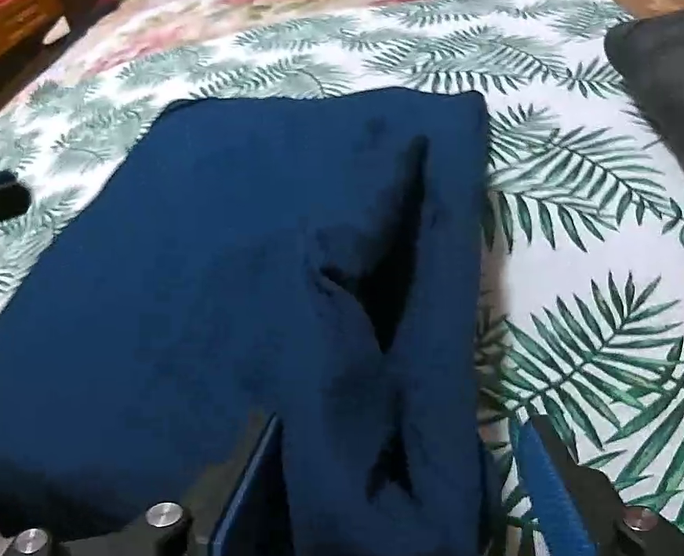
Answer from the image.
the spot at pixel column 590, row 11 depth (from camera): 0.431 m
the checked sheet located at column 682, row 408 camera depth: checked sheet not found
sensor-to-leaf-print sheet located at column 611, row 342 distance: 0.183 m
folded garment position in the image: column 227, row 295
